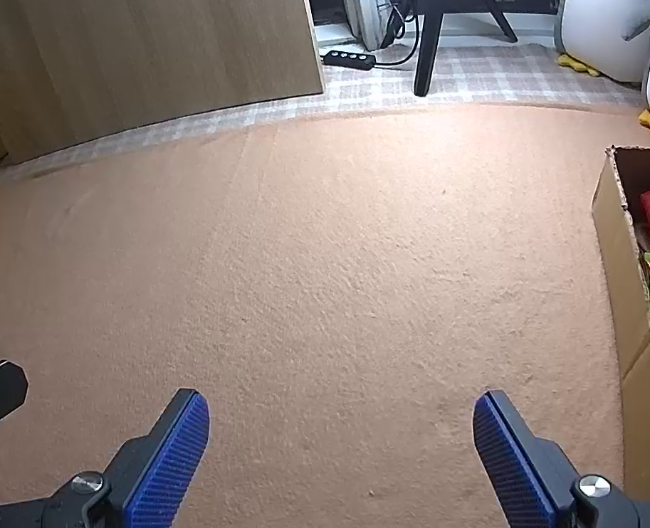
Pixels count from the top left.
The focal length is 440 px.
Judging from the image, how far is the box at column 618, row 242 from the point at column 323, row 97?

358 mm.

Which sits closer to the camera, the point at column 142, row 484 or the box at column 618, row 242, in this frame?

The point at column 142, row 484.

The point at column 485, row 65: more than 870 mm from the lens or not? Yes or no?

No.

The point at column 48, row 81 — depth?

504 mm.

